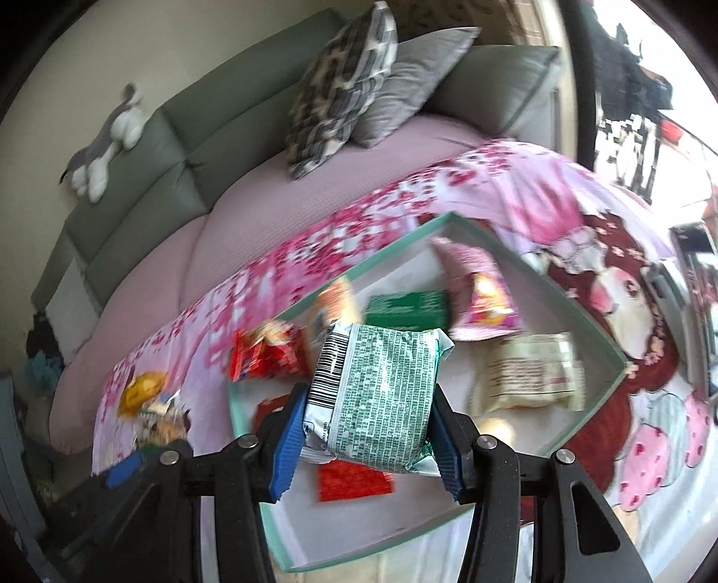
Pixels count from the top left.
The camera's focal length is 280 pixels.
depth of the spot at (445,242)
About 23.0 centimetres.
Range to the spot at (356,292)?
About 28.7 centimetres.
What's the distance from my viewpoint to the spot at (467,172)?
About 33.9 centimetres.
